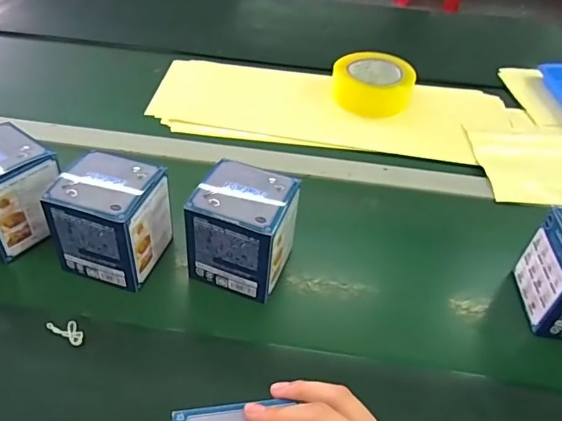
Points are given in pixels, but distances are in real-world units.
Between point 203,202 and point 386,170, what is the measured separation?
0.979 ft

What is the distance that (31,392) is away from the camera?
0.36 meters

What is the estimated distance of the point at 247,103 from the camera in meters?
0.71

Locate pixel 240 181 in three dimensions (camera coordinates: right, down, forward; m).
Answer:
(-0.036, -0.026, 0.431)

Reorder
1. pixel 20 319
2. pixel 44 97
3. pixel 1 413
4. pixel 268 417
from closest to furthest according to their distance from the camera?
1. pixel 268 417
2. pixel 1 413
3. pixel 20 319
4. pixel 44 97

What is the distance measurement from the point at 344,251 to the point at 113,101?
1.314ft

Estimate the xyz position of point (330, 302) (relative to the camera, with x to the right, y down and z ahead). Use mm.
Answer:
(62, 117, 610)

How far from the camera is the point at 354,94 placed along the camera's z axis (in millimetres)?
712

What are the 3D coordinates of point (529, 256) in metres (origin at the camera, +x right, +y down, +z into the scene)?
(0.241, 0.045, 0.477)

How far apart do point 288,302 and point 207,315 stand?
102 millimetres

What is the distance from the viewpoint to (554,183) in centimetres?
61.2

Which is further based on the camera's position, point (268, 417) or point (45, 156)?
point (45, 156)

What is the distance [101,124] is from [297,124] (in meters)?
0.28

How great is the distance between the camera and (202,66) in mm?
770

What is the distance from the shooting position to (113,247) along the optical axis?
1.339 ft

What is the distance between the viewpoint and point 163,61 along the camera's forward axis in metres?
0.78

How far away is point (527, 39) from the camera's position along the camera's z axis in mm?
1228

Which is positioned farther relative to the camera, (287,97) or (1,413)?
(287,97)

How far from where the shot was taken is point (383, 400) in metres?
0.39

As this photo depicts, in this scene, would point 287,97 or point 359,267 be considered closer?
point 359,267

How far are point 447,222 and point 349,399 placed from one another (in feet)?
1.29

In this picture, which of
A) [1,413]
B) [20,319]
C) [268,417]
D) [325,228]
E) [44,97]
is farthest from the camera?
[44,97]

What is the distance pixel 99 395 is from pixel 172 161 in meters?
0.30
